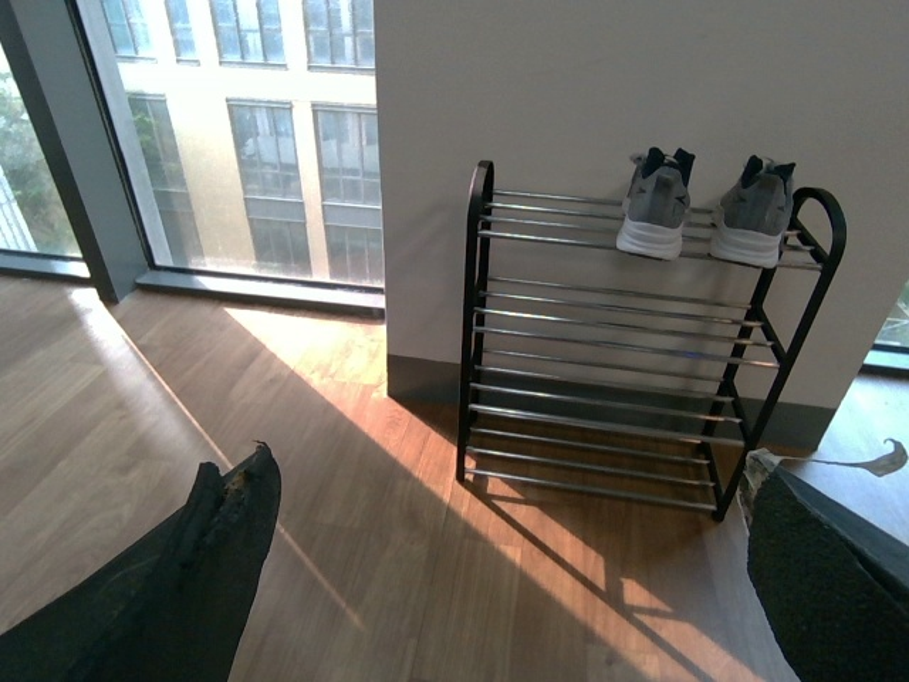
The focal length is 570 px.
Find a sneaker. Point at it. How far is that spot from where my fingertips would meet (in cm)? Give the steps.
Where the fingertips would meet: at (504, 468), depth ≈ 10.2 cm
Sneaker: at (658, 199), depth ≈ 69.5 cm
Forward = object depth - fingertip depth = 69.5 - 10.2 = 59.3 cm
Right of the fingertips ≈ 24.2 cm
Down from the fingertips ≈ -20.5 cm
Total distance = √(forward² + right² + down²) = √(59.3² + 24.2² + (-20.5)²) = 67.2 cm
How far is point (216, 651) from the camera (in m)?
0.080
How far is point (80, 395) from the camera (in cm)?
125.7
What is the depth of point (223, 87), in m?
1.388
